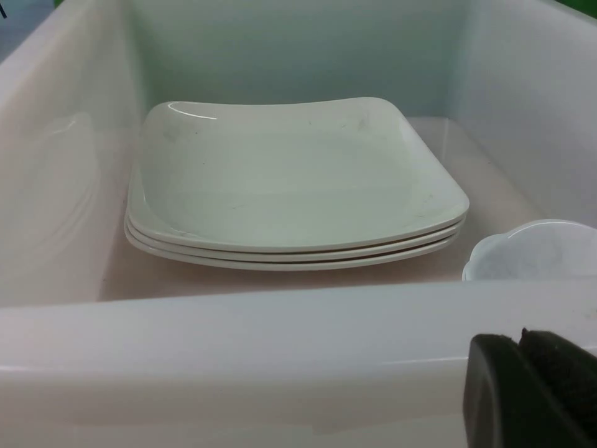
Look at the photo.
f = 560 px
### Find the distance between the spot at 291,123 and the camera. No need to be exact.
Approximately 53 cm

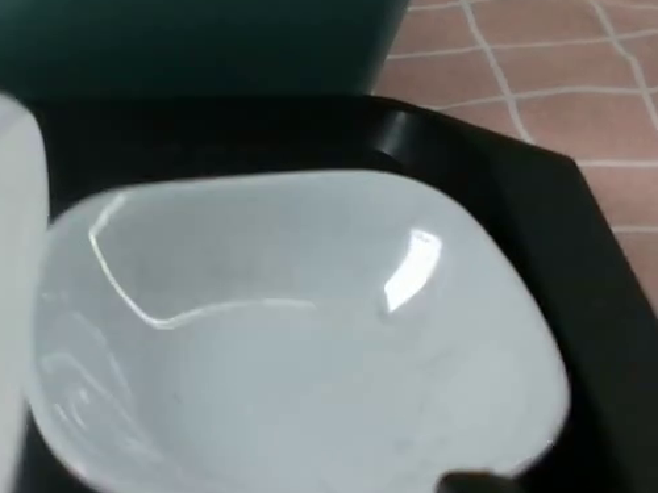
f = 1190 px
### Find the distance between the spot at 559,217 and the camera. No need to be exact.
Approximately 37 cm

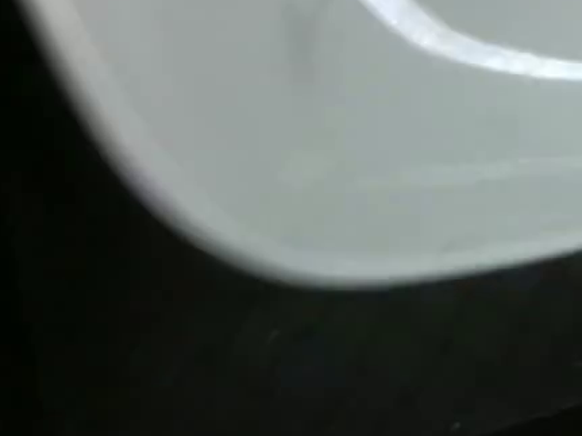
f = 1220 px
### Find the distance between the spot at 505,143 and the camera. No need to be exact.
Approximately 16 cm

